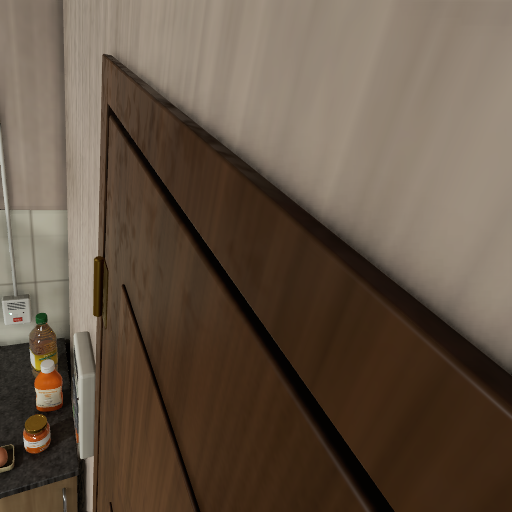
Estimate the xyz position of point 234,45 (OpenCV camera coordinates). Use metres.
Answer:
(-0.011, -0.104, 0.190)

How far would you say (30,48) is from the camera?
109.4cm

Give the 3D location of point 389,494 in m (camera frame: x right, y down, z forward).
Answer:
(0.035, 0.062, 0.101)

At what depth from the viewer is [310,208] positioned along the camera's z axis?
0.143 m

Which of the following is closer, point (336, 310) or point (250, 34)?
point (336, 310)

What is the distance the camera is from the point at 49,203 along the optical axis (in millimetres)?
1334

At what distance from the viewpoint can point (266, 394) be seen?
0.155m

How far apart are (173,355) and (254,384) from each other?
4.67 inches

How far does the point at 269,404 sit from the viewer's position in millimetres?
154

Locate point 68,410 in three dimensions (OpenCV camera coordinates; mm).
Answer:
(-657, 541, 1349)

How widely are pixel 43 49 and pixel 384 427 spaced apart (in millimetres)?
1356

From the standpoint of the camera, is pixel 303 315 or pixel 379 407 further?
pixel 303 315

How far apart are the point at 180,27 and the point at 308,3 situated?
0.490 ft

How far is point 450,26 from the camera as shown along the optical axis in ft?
0.302

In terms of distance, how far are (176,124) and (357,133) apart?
0.147 meters

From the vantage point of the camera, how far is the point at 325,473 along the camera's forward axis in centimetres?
12.4

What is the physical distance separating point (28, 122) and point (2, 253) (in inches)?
18.60

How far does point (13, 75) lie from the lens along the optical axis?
3.636 ft

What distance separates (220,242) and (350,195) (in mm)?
80

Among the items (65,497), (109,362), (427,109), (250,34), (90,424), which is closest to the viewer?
(427,109)

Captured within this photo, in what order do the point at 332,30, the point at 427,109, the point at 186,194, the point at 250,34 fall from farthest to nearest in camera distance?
the point at 186,194, the point at 250,34, the point at 332,30, the point at 427,109

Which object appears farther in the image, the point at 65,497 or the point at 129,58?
the point at 65,497

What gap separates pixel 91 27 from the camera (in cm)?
61.5
